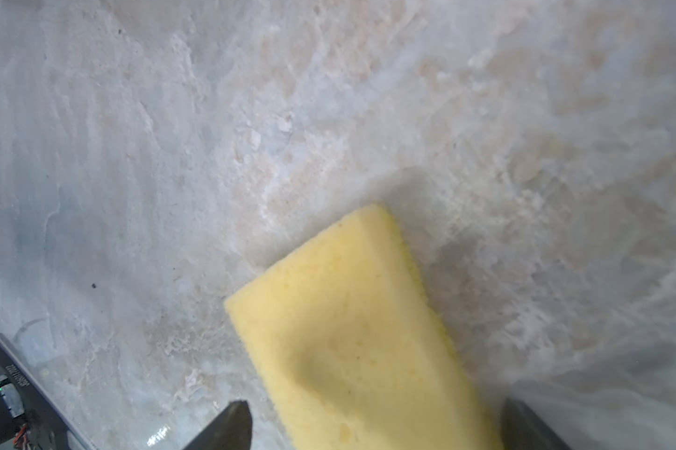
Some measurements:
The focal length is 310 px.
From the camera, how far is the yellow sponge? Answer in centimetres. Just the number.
9.2
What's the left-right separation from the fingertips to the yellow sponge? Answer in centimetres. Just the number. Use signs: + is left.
-0.4
